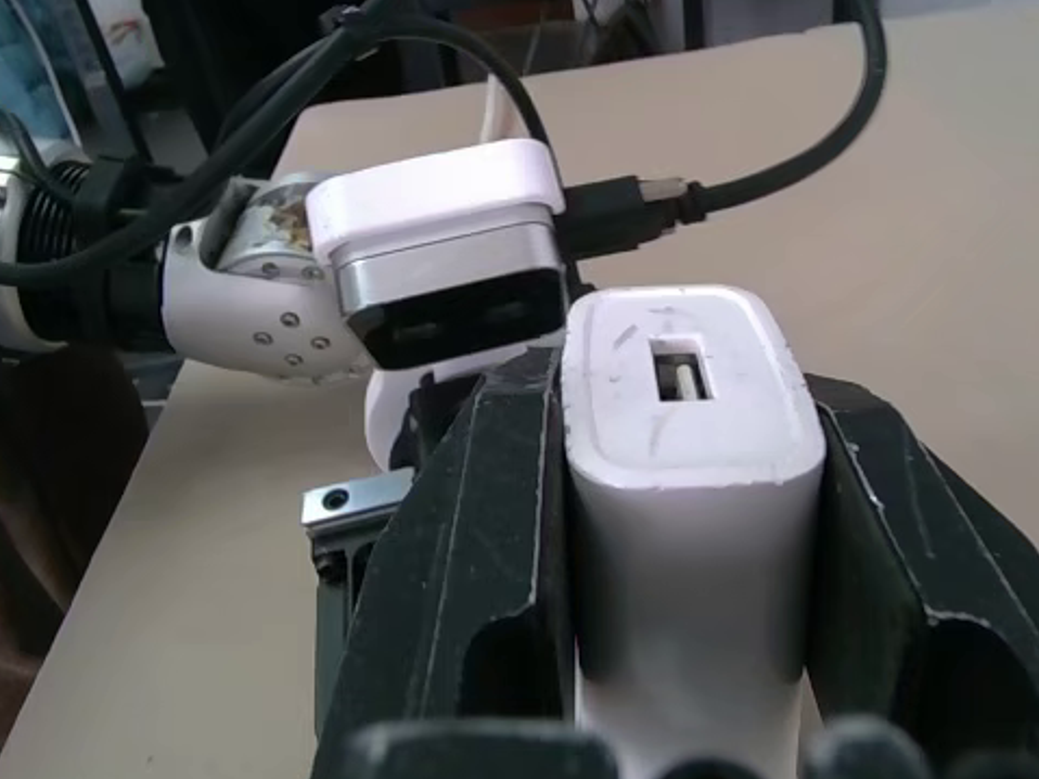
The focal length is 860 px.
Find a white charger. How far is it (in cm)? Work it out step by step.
Location: (693, 428)
Opposite edges: (577, 545), (809, 539)
Span in pixels = sqrt((809 - 577)**2 + (545 - 539)**2) = 232 px
Real span ~ 2.0 cm
Depth = focal length * real span / span in pixels = 860 * 2.0 / 232 = 7.4 cm
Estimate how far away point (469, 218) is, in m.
0.165
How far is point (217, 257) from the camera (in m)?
0.279
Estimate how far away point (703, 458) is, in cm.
7.0
